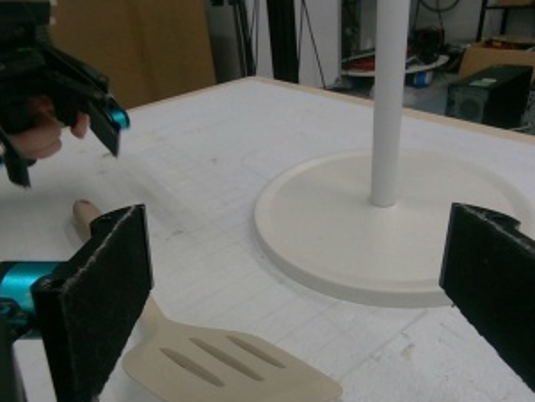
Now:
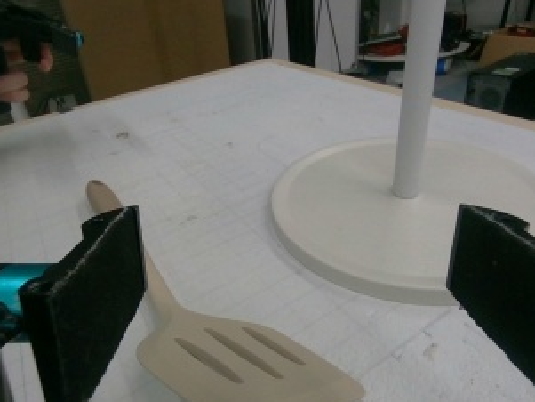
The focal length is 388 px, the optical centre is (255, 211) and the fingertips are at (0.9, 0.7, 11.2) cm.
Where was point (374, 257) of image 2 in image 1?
[353, 263]
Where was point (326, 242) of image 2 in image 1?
[307, 251]
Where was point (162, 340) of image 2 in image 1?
[148, 351]
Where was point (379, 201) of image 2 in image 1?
[358, 211]
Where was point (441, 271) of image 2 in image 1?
[419, 274]
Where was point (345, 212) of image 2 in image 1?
[326, 222]
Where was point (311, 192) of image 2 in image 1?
[293, 204]
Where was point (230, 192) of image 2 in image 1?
[214, 207]
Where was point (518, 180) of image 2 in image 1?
[490, 186]
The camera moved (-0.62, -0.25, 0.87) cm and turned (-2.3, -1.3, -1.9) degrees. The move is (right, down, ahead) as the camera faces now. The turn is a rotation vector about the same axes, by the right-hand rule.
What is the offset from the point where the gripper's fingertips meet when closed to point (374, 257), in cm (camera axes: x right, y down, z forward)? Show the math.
Same point in image 1: (353, 263)
Lens distortion: small
Corrected for the turn = (353, 263) rotated by (2.3, 1.3, 1.9) degrees = (360, 251)
Disparity in x = 360 - 374 = -14 px
Pixels from centre = 360 - 255 = 105 px
Depth = (focal length * move right - pixels from centre * move ahead) / disparity = (388 * (-0.62) - 105 * 0.87) / (-14) = (-240.56 - 91.35) / (-14) = -331.91 / (-14) = 23.7 cm
Right of the camera = (x - centre x) * depth / focal length = (374 - 255) * 23.7 / 388 = 7.3 cm
Down from the camera = (y - centre y) * depth / focal length = (257 - 211) * 23.7 / 388 = 2.8 cm
From the fingertips = (right, down, depth) - fingertips = (7.3, 2.8, 23.7) - (0.9, 0.7, 11.2) = (6.4, 2.1, 12.5) cm
If I closed now, would that point be between the fingertips? no
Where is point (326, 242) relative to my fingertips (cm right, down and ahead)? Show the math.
Same point in image 1: (307, 251)
Lens distortion: small
Corrected for the turn = (307, 251) rotated by (2.3, 1.3, 1.9) degrees = (315, 237)
Disparity in x = 315 - 326 = -11 px
Pixels from centre = 315 - 255 = 60 px
Depth = (focal length * move right - pixels from centre * move ahead) / disparity = (388 * (-0.62) - 60 * 0.87) / (-11) = (-240.56 - 52.2) / (-11) = -292.76 / (-11) = 26.6 cm
Right of the camera = (x - centre x) * depth / focal length = (326 - 255) * 26.6 / 388 = 4.9 cm
Down from the camera = (y - centre y) * depth / focal length = (242 - 211) * 26.6 / 388 = 2.1 cm
From the fingertips = (right, down, depth) - fingertips = (4.9, 2.1, 26.6) - (0.9, 0.7, 11.2) = (4.0, 1.4, 15.4) cm
If I closed now, would that point be between the fingertips? no
